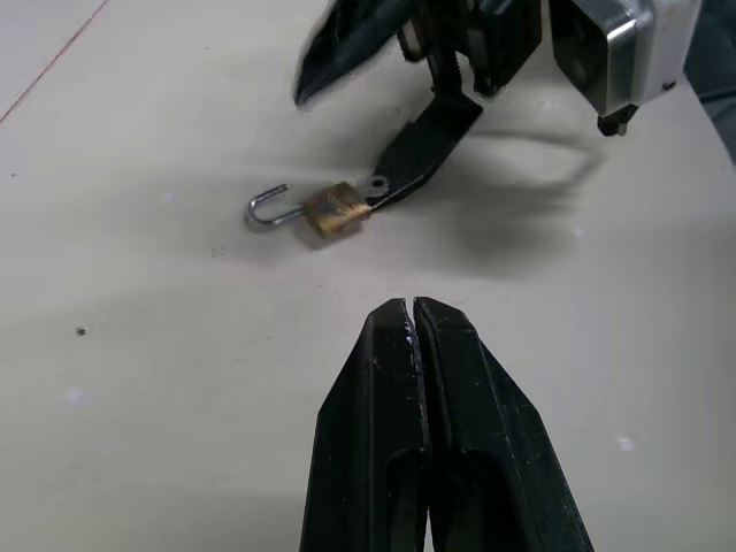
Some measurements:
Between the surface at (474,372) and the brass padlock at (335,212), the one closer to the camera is the surface at (474,372).
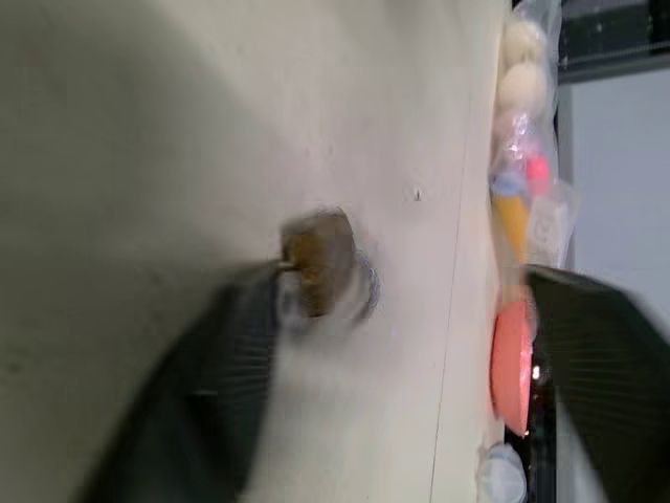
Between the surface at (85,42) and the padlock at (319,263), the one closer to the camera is the surface at (85,42).
